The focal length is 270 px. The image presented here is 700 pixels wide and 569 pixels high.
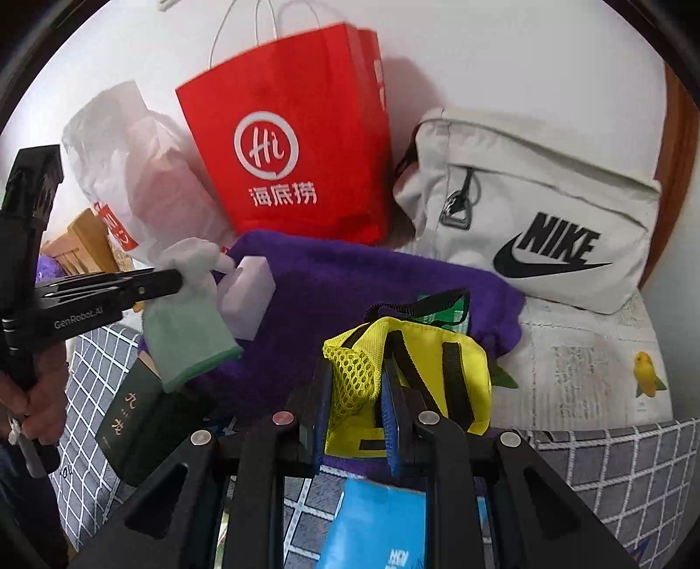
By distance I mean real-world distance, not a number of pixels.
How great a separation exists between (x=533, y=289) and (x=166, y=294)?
33.8cm

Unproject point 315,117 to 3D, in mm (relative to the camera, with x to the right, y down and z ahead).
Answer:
(-39, -176, 220)

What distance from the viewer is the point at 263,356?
25.8 cm

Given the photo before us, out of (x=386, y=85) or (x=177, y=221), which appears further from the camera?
(x=177, y=221)

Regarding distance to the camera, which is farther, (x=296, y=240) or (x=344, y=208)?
(x=296, y=240)

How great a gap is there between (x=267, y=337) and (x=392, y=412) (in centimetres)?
21.7

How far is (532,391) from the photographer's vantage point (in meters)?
0.198

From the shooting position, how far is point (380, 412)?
0.110 metres

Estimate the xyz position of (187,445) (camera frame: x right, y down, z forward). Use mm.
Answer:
(-48, 42, 57)

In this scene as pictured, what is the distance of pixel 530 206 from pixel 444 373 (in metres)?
0.189

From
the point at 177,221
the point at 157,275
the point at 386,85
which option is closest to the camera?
the point at 157,275

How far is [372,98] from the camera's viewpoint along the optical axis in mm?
229

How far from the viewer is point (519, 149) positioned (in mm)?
195

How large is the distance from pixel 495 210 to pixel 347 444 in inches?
9.24

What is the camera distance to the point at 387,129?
0.289 m

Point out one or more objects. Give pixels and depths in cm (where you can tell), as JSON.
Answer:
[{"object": "clear pack", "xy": [247, 298]}, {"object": "grey Nike bag", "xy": [538, 219], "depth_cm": 20.6}, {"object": "blue pack", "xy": [376, 525], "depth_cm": 11.0}]

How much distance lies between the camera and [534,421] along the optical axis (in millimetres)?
180

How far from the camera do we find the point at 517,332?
202 mm
